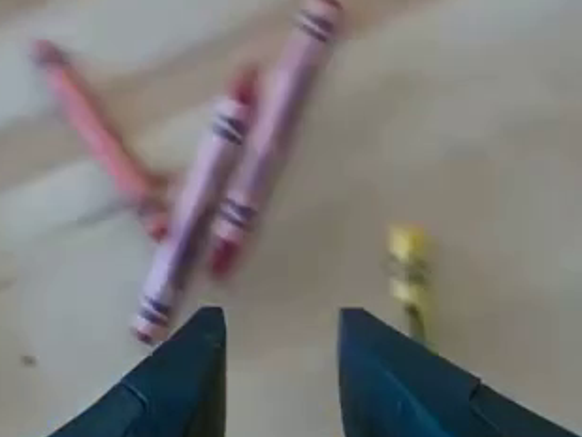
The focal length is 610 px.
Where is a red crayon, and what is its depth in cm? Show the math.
Location: (134, 179)
Edge pixels: (35, 43), (167, 227)
Size in pixels = sqrt((167 - 35)^2 + (227 - 43)^2) = 226 px
Physical size: about 7.9 cm
Distance from the camera = focal length * physical size / size in pixels = 610 * 7.9 / 226 = 21.3 cm
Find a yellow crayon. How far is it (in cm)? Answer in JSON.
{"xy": [409, 245], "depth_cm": 17.8}
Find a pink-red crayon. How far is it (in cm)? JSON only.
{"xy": [306, 51], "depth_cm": 18.9}
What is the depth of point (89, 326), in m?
0.201
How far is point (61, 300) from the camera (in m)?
0.204
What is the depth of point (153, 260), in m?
0.197
